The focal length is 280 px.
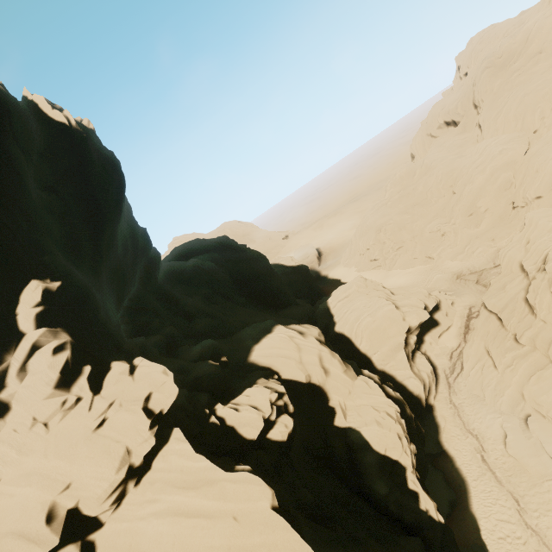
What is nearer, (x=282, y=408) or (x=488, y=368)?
(x=282, y=408)

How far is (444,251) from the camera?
48656 millimetres

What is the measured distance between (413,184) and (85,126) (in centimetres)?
5461

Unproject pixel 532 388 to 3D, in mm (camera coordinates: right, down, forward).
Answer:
(20613, 9042, 22172)

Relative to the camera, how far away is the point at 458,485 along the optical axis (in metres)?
23.0

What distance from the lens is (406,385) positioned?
88.4 feet

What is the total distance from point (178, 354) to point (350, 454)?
45.4 ft

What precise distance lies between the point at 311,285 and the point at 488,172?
36.4 metres

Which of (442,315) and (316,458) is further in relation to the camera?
(442,315)

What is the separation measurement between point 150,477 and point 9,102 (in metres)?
21.2

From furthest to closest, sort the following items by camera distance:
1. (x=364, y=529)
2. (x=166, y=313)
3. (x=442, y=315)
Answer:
(x=442, y=315), (x=166, y=313), (x=364, y=529)

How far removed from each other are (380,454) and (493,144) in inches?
2045

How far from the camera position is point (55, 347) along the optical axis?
12.3m

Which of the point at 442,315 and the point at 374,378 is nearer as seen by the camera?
the point at 374,378

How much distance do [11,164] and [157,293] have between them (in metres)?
16.2

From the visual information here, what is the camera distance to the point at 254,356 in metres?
21.8

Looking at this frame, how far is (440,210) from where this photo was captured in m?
50.4

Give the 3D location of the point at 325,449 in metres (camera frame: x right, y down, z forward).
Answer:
(3.36, 11.77, 18.69)

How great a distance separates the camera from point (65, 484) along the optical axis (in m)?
11.1

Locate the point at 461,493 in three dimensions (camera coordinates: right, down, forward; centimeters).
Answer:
(1506, 1773, 2247)

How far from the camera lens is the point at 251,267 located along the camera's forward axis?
4328cm

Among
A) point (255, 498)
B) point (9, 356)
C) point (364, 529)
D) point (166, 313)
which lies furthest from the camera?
point (166, 313)

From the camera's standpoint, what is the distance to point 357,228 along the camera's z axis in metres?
61.5
